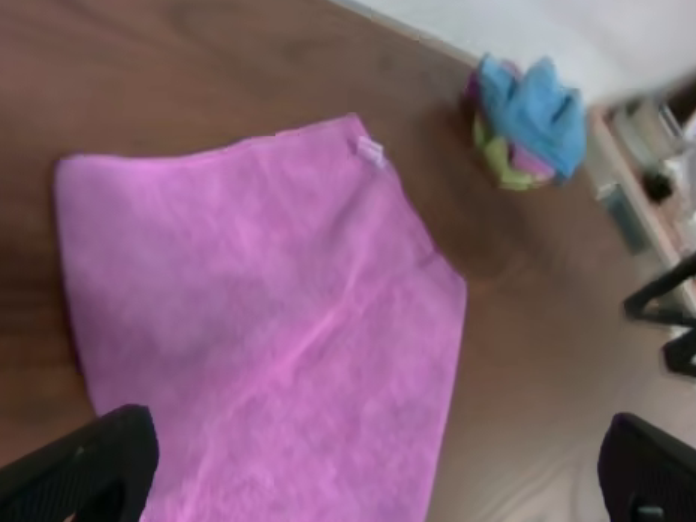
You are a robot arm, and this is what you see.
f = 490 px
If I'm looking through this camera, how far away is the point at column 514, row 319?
48.1 cm
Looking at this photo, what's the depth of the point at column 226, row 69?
35.7 cm
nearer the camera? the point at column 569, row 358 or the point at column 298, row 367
The point at column 298, row 367
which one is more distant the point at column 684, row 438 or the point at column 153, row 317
The point at column 684, row 438
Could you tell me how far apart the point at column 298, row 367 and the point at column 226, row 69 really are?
22.2 cm
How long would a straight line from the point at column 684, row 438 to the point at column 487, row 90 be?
56.9 cm
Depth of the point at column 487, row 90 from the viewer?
59.5 cm
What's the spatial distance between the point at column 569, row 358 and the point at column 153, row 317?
45.3 cm
